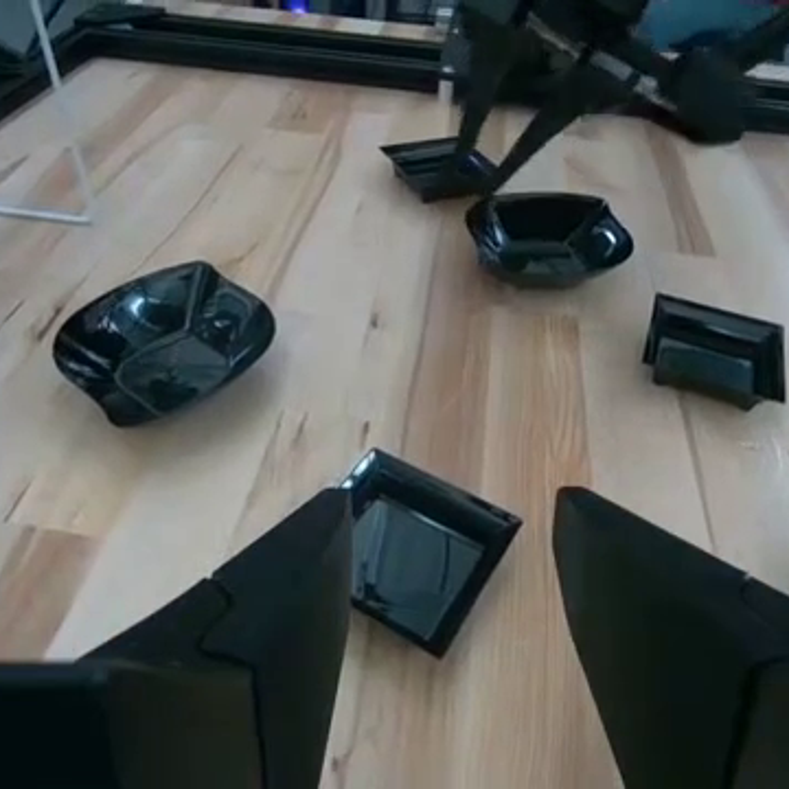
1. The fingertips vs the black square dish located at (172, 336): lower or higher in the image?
Lower.
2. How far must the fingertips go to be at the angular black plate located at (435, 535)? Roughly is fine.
~6 inches.
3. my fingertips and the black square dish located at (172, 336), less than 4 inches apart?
No.
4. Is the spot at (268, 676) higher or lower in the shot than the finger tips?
Lower.
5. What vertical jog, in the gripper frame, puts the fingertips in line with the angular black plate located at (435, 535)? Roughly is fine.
Down by 3 inches.
